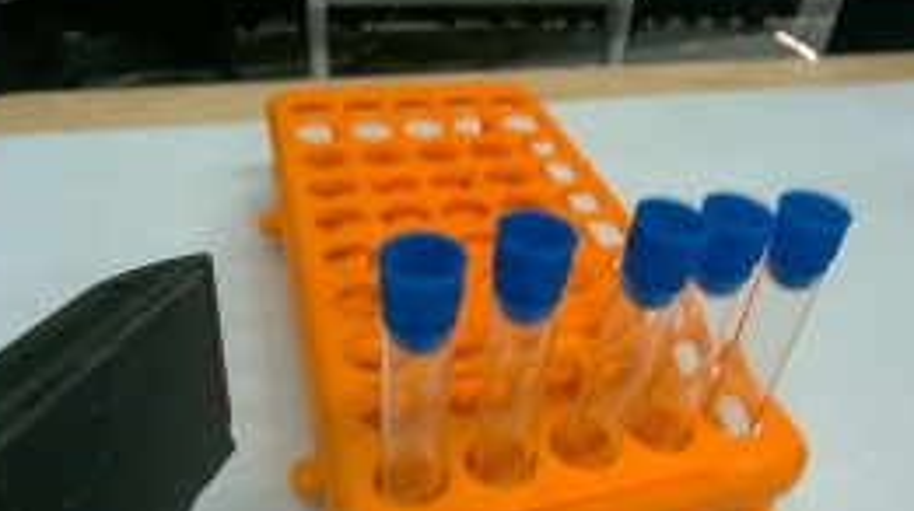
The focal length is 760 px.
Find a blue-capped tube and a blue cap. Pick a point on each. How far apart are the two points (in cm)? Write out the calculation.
Blue-capped tube: pixel (667, 232), depth ≈ 15.5 cm
Blue cap: pixel (425, 260), depth ≈ 14.3 cm
Gap across the image ≈ 4.8 cm
Depth gap = 15.5 − 14.3 = 1.2 cm
Straight-line distance = √(gap across the image² + depth gap²) = √(4.8² + 1.2²) = 4.9 cm
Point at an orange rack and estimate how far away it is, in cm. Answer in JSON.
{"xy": [397, 159], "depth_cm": 31.4}
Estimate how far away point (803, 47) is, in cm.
251.1
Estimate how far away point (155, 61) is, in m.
1.84
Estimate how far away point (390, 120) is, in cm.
33.6
